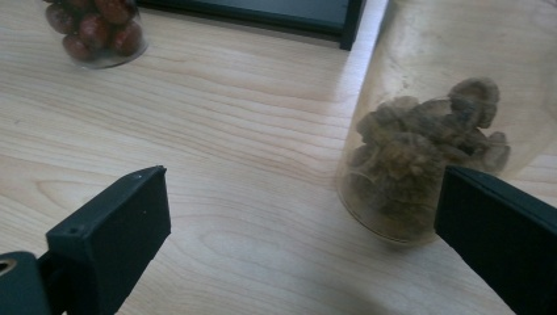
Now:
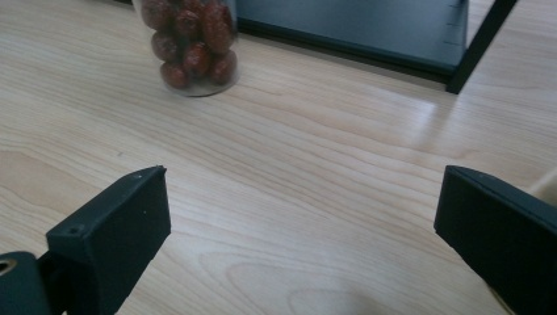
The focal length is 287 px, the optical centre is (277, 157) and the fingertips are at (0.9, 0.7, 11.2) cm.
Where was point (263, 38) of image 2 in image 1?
[168, 12]
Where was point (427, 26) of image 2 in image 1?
out of view
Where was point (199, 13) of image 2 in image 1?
out of view
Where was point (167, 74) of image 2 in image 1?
[68, 47]
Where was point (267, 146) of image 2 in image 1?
[163, 105]
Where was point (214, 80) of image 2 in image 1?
[118, 51]
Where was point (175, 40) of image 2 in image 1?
[68, 11]
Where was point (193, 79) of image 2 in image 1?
[98, 51]
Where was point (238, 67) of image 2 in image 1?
[144, 39]
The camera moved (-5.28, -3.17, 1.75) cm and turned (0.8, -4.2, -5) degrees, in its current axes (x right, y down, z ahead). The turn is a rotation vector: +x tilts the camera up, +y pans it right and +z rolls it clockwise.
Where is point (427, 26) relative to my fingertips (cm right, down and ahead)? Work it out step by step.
In image 1: out of view, so can't triangulate
Estimated depth ≈ 26.9 cm
Right of the camera ≈ 14.2 cm
Down from the camera ≈ -12.4 cm
From the fingertips = (right, down, depth) - fingertips = (14.2, -12.4, 26.9) - (0.9, 0.7, 11.2) = (13.3, -13.1, 15.7) cm
If I closed now, would that point be between the fingertips? no
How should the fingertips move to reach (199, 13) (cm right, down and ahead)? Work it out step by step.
In image 1: out of view, so can't triangulate
Estimated depth ≈ 18.0 cm
Right of the camera = (x - centre x) × depth / focal length = (199 - 277) × 18.0 / 287 = -4.9 cm
Down from the camera = (y - centre y) × depth / focal length = (13 - 157) × 18.0 / 287 = -9.0 cm
From the fingertips = (right, down, depth) - fingertips = (-4.9, -9.0, 18.0) - (0.9, 0.7, 11.2) = (-5.8, -9.7, 6.8) cm
If I closed now, would that point be between the fingertips? no
